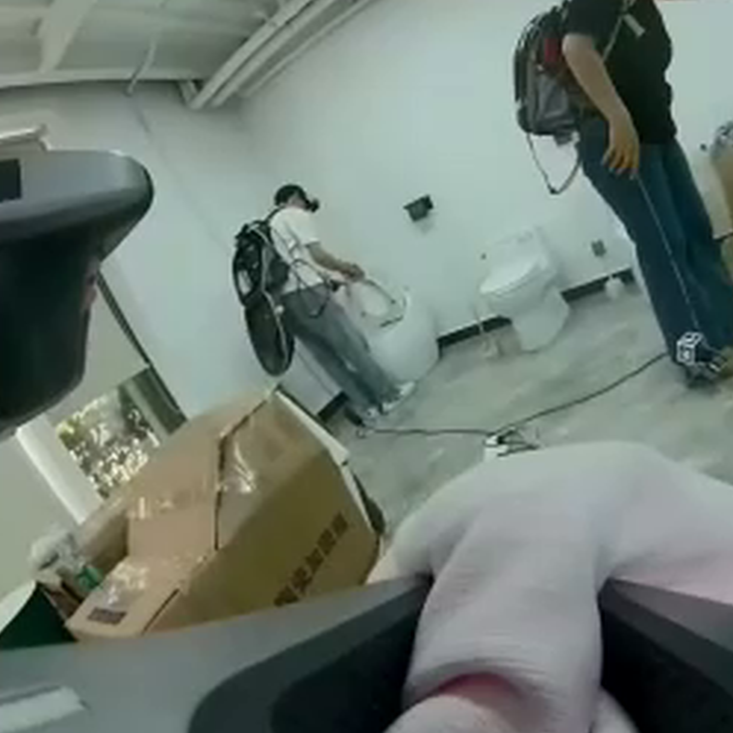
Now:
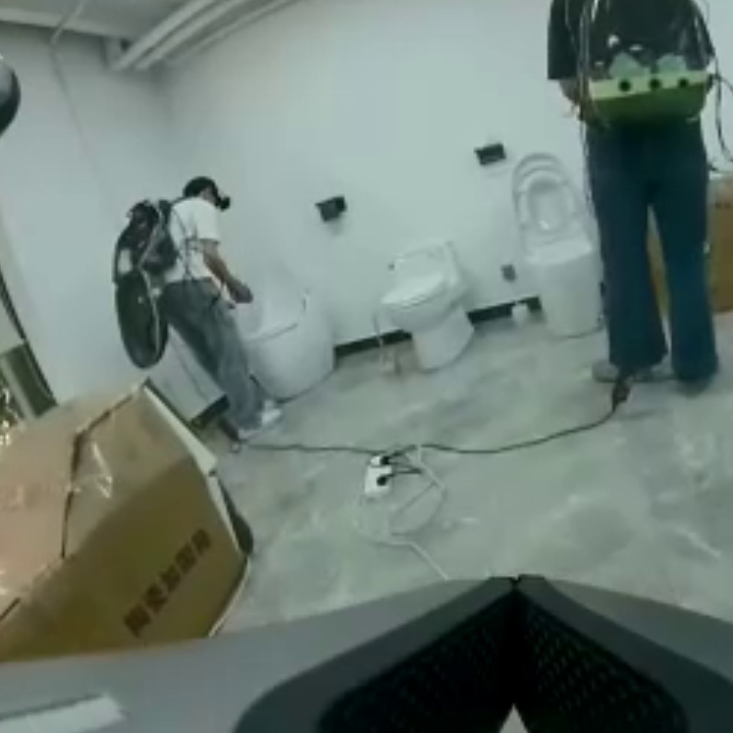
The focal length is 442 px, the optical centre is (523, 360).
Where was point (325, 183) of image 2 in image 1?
[410, 185]
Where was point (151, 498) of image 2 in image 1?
[292, 490]
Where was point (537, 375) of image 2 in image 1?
[638, 346]
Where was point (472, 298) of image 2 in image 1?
[565, 278]
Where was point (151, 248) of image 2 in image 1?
[266, 269]
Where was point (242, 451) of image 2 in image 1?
[368, 438]
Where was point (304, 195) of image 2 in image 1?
[391, 199]
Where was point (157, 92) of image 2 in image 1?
[238, 123]
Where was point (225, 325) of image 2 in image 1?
[344, 323]
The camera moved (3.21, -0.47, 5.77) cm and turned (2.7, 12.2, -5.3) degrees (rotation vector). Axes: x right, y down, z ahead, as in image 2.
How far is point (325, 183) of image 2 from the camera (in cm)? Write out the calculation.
In image 1: (410, 185)
Lens distortion: too large to triangulate
Depth ≈ 268.2 cm
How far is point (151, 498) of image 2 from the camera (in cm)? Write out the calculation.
In image 1: (292, 490)
Lens distortion: too large to triangulate
Depth ≈ 87.4 cm
